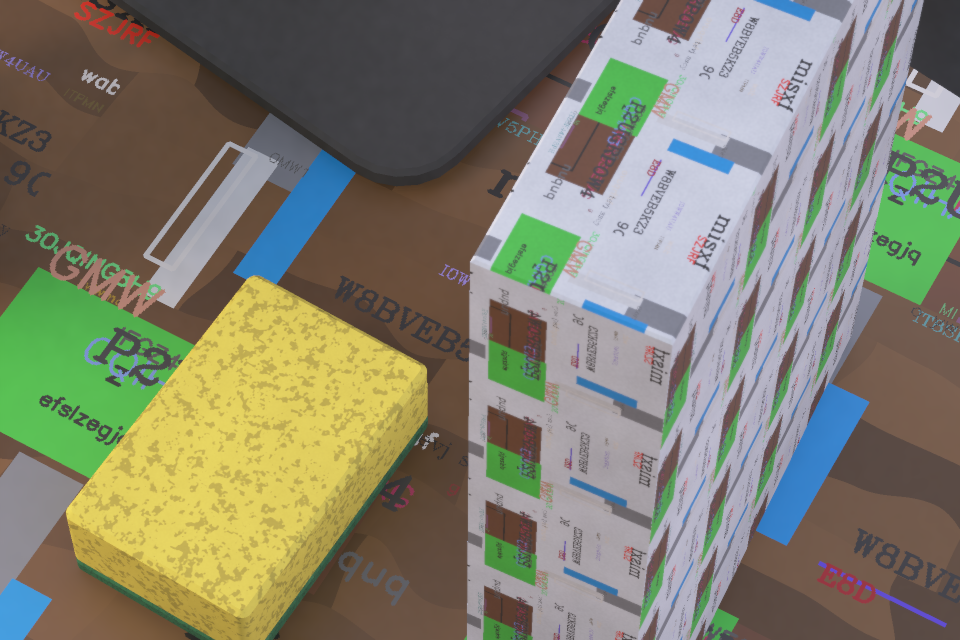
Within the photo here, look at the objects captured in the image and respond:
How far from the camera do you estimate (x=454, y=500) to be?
3.339ft

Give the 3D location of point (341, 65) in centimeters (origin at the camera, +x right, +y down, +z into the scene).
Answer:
(-5.0, -9.2, 109.9)

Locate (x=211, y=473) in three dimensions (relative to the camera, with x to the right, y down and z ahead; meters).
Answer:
(-0.086, 0.049, 0.979)

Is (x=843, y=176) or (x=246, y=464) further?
(x=246, y=464)

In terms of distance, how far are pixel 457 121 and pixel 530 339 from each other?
0.351 meters

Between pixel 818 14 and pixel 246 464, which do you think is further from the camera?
pixel 246 464

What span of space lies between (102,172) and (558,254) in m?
0.391

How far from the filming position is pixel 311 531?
971 mm

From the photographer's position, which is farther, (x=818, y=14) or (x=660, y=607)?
(x=660, y=607)

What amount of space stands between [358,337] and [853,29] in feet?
0.888

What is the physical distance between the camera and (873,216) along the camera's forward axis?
3.214 ft

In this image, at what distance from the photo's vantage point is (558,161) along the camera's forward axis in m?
0.742

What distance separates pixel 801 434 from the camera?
3.370ft

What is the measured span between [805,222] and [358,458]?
20.5 centimetres

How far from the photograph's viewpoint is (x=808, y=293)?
0.905 metres

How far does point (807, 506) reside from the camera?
1.017m

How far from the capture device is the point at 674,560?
85.9cm
